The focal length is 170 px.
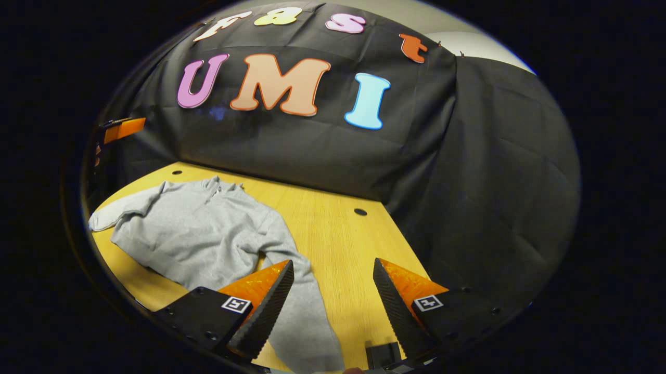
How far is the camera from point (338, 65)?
0.511m

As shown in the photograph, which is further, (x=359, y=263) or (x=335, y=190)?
(x=335, y=190)

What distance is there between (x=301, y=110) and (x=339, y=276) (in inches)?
25.47

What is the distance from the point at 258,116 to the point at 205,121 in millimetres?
278

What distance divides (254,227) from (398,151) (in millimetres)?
671

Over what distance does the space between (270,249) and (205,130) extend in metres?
0.684

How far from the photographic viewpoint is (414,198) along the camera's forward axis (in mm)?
825

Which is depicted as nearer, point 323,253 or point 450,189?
point 323,253

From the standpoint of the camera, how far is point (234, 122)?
0.559 metres

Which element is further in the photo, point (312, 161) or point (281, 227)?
point (312, 161)

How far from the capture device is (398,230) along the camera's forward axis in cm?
55.7

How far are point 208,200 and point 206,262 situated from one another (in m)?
0.279

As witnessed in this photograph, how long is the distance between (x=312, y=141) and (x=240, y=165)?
1.141ft

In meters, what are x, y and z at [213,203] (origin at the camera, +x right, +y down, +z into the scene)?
(-0.367, 0.044, 0.413)

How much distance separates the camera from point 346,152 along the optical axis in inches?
26.81

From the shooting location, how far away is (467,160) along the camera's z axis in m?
0.588

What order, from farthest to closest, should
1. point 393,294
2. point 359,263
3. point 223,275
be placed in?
point 359,263 → point 223,275 → point 393,294

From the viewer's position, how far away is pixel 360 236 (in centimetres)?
48.6

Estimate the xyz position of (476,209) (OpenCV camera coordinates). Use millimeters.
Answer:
(618, 91, 521)

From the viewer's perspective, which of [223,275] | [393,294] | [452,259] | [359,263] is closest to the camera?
[393,294]

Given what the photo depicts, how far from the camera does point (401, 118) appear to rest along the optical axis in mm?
645

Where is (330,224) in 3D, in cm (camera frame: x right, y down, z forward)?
(-0.9, 12.0, 51.5)

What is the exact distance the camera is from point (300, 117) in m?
0.596
